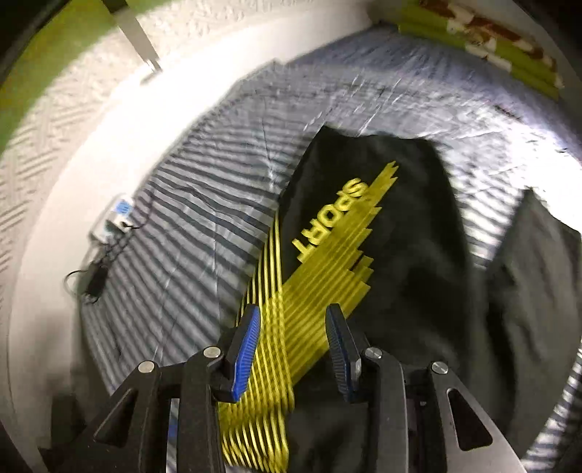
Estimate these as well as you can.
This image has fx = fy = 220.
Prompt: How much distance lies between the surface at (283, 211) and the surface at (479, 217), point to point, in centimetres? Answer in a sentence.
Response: The actual distance between the surface at (283, 211) and the surface at (479, 217) is close to 24.8 centimetres.

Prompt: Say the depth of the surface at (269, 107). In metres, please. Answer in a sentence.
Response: The camera is separated from the surface at (269, 107) by 0.409 metres.

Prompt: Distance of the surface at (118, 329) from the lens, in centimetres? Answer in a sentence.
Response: Along the camera's viewing axis, the surface at (118, 329) is 28.7 centimetres out.

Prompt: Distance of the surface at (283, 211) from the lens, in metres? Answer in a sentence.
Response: The surface at (283, 211) has a depth from the camera of 0.271 metres.

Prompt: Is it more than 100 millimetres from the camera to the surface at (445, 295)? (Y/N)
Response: Y.

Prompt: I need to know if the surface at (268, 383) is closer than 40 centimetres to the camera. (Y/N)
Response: Y.

